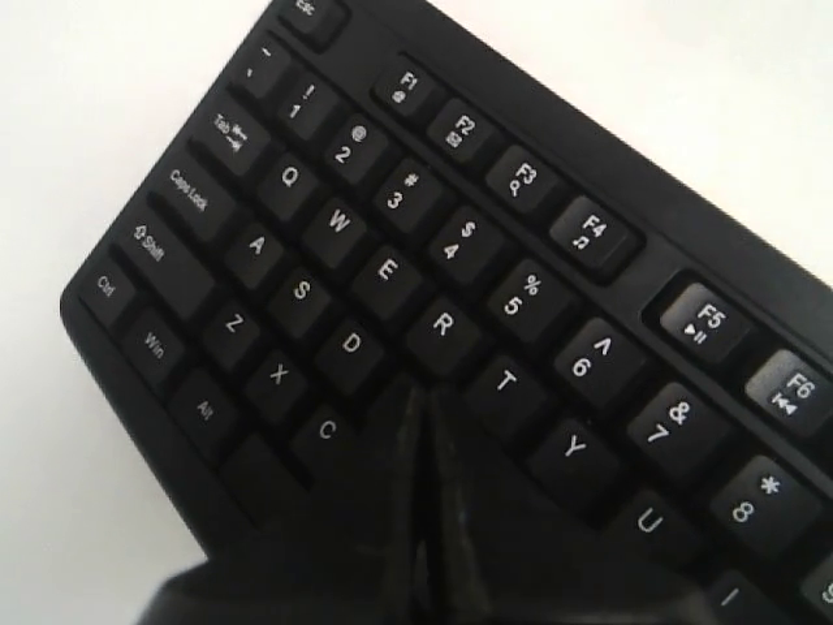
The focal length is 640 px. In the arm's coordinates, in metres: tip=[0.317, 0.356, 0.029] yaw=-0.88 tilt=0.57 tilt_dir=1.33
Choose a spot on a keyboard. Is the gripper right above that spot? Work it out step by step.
Keyboard: at (378, 211)
Where the gripper would land: (459, 448)
Gap right in the picture ≈ -0.022 m
Gap up in the picture ≈ 0.055 m
Picture right, in the arm's axes = (cos(yaw), sin(yaw)) = (cos(-0.88), sin(-0.88)) = (0.637, -0.771)
Picture up, in the arm's axes = (-sin(yaw), cos(yaw)) = (0.771, 0.637)
Move = gap right × picture right + gap up × picture up = -0.022 × (0.637, -0.771) + 0.055 × (0.771, 0.637) = (0.028, 0.052) m
Goal = tip + move = (0.317, 0.356) + (0.028, 0.052) = (0.345, 0.408) m
Distance to move = √(0.028² + 0.052²) = 0.059 m
Lined up (within 0.02 m)? 0.059 ≥ 0.02, so no
